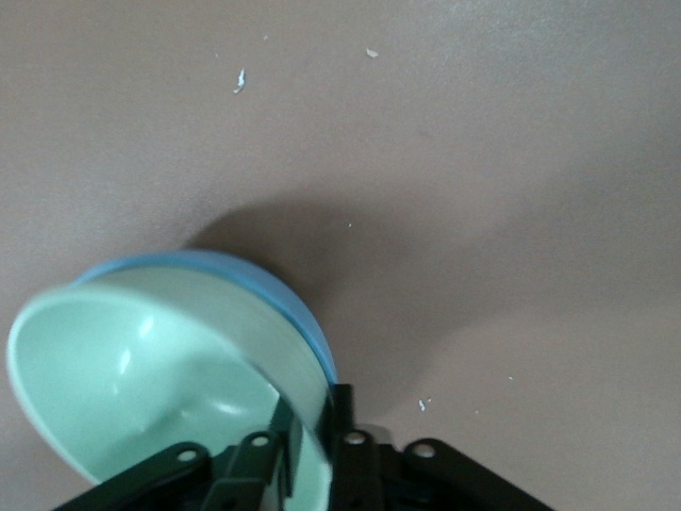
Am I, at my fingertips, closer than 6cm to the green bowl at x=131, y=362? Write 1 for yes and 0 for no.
0
